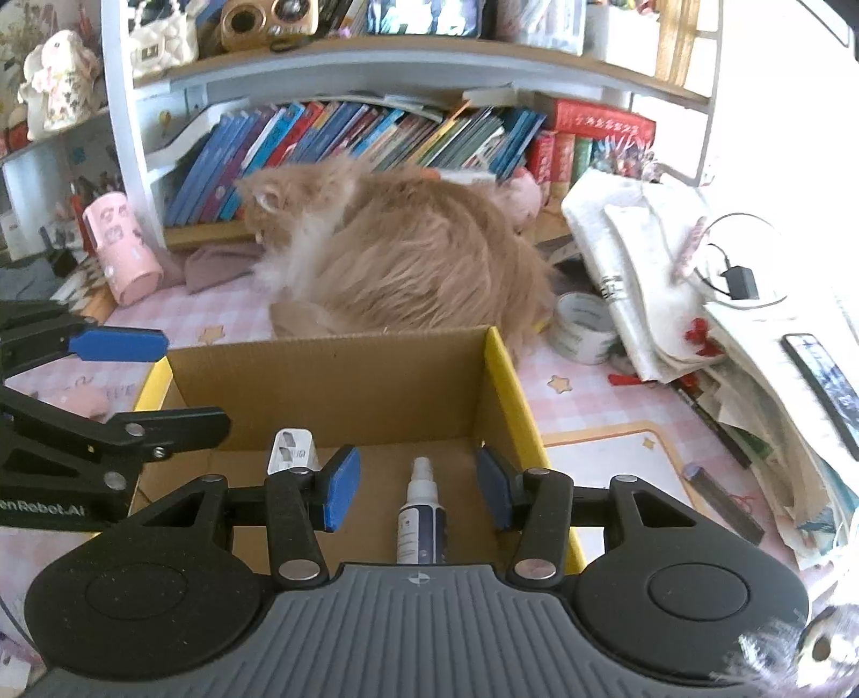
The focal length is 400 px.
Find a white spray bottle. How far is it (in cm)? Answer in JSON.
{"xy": [422, 510], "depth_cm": 25.3}
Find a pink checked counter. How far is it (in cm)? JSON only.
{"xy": [585, 408], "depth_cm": 36.8}
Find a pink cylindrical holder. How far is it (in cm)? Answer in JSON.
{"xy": [124, 247], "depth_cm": 43.9}
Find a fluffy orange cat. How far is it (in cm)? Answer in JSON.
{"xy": [408, 247], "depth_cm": 36.6}
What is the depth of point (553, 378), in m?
0.398
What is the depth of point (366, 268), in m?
0.373
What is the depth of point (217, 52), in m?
0.407
